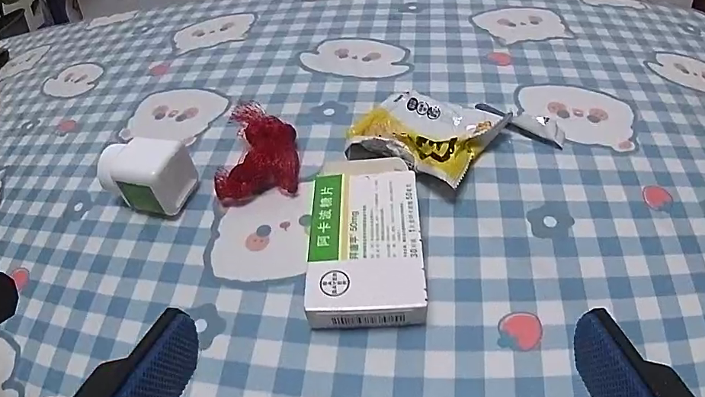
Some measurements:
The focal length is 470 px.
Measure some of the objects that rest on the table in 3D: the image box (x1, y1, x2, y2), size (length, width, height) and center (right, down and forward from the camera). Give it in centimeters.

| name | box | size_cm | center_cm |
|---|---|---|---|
| red mesh bag | [214, 102, 300, 204] | [7.5, 5.3, 2.8] | [-6.3, -3.2, 32.1] |

